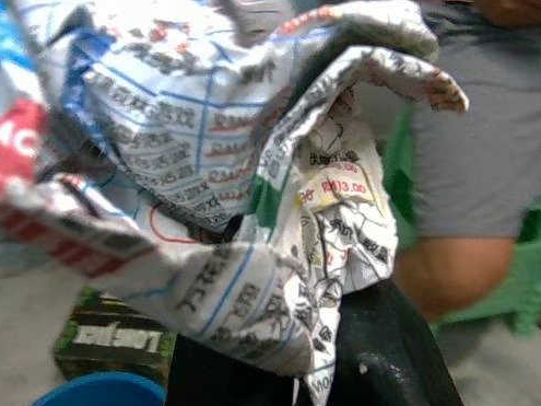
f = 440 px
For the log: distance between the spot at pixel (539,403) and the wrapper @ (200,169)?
around 105.5 centimetres
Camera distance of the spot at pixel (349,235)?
around 6.6 centimetres
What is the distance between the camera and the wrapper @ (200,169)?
around 5.9 centimetres
